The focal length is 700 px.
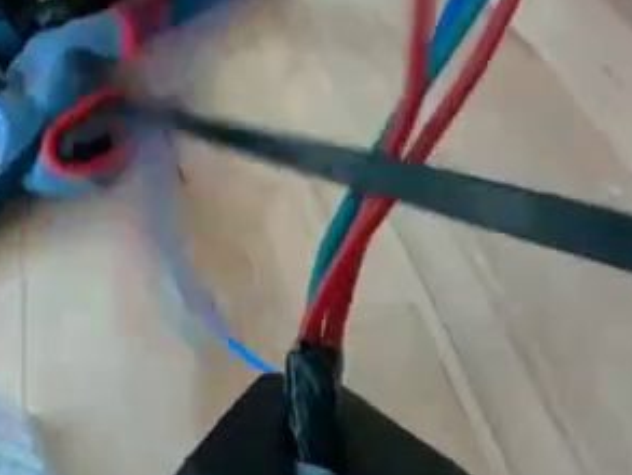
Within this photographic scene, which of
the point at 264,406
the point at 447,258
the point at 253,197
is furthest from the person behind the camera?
the point at 253,197

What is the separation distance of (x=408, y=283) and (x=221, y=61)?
0.201 meters

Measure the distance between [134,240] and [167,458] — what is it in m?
0.125

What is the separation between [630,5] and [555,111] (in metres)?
0.064

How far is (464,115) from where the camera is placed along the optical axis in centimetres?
32.7

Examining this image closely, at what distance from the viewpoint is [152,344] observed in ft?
1.031

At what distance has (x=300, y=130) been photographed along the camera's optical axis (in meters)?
0.360

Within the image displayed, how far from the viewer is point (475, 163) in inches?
12.20

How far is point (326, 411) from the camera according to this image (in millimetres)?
90

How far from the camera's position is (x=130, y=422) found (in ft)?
0.965

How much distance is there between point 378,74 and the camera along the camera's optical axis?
14.26 inches

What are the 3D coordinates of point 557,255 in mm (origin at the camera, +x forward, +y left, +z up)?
(272, -89, -7)

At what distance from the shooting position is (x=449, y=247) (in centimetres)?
29.0

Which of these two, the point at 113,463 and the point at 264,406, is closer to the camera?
the point at 264,406

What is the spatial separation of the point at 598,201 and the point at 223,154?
183 millimetres

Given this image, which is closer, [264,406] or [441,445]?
[264,406]

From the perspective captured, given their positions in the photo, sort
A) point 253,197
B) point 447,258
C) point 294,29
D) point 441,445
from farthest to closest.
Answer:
1. point 294,29
2. point 253,197
3. point 447,258
4. point 441,445

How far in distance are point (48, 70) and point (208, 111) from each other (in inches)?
3.53

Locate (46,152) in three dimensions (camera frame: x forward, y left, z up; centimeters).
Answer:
(35.4, 14.1, 4.5)

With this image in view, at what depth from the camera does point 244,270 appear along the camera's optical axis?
12.62 inches

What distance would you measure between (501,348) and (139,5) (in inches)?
12.62

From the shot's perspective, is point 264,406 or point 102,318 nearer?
point 264,406

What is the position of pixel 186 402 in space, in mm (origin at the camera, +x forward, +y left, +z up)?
(290, 55, -70)
